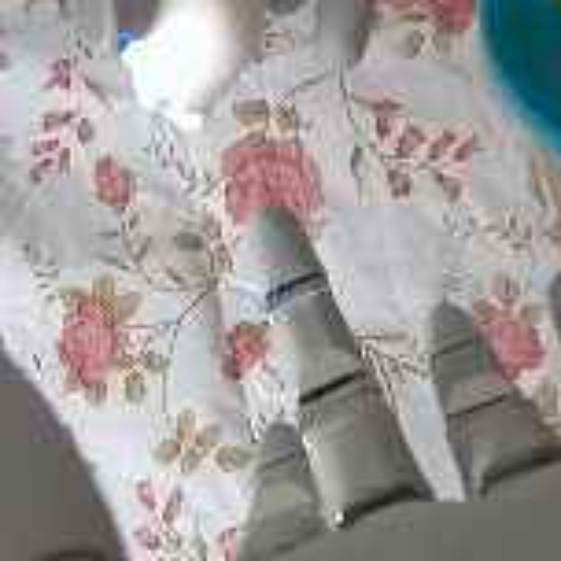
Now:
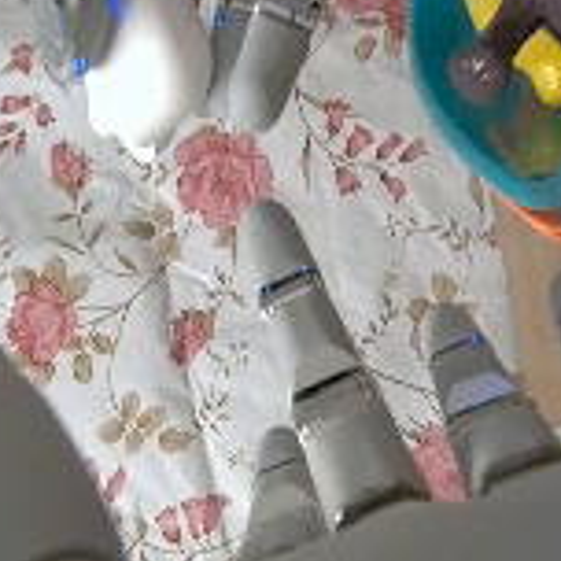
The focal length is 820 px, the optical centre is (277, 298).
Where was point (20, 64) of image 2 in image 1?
[60, 80]
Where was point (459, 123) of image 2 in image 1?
[551, 119]
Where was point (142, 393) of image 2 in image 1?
[197, 410]
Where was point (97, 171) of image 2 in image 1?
[142, 185]
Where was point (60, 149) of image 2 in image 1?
[104, 164]
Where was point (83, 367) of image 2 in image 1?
[135, 385]
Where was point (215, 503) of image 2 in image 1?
hidden
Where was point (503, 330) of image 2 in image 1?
out of view
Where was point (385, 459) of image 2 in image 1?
on the gripper
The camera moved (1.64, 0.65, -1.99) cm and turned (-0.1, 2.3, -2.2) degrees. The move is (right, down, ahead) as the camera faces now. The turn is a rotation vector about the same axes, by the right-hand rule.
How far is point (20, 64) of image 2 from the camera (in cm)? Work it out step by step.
Match in image 1: (60, 80)
Lens distortion: small, but non-square pixels can throw off triangulation
Depth ~ 70.5 cm
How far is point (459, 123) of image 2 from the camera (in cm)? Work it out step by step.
Match in image 1: (551, 119)
Lens distortion: small, but non-square pixels can throw off triangulation
Depth ~ 28.0 cm
